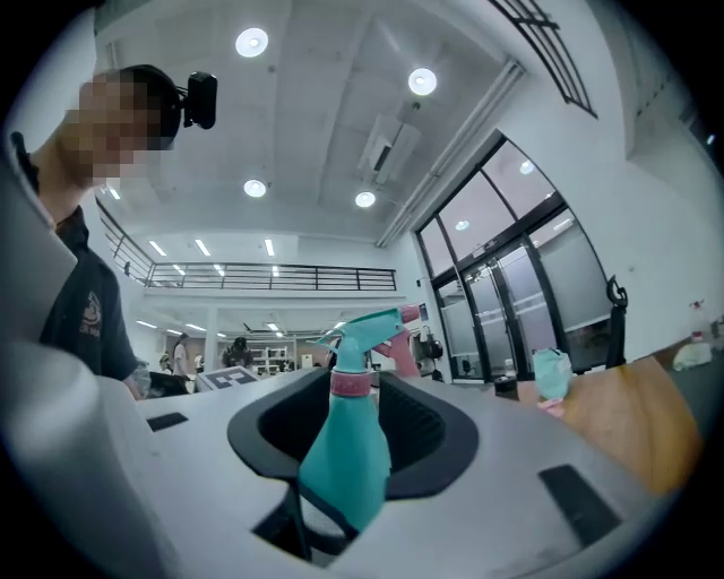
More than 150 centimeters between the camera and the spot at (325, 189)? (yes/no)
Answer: Yes.
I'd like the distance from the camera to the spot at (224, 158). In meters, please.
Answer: Roughly 2.459 meters.
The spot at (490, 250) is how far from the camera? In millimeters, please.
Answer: Around 2546 millimeters.
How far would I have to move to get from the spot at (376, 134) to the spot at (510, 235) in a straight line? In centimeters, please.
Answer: Best guess: 309.0 centimeters.
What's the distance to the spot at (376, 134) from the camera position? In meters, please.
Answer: Roughly 2.675 meters.
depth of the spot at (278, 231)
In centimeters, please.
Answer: It's about 367.4 centimeters away.
